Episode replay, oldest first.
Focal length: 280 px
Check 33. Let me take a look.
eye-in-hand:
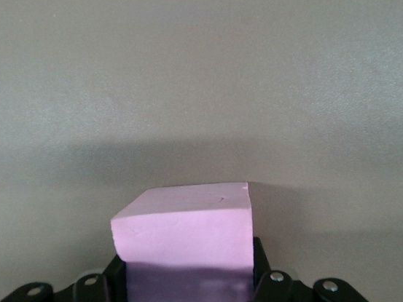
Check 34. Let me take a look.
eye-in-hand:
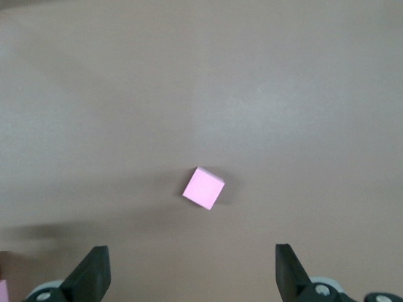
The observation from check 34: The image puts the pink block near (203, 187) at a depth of 55.5 cm.
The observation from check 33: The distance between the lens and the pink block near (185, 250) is 12.4 cm.
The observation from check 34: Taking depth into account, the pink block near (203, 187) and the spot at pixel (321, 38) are 40.7 cm apart.
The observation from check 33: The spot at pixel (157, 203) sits 14.4 cm from the camera.
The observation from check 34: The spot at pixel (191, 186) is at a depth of 55.6 cm.
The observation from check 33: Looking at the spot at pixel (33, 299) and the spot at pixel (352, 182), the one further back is the spot at pixel (352, 182).
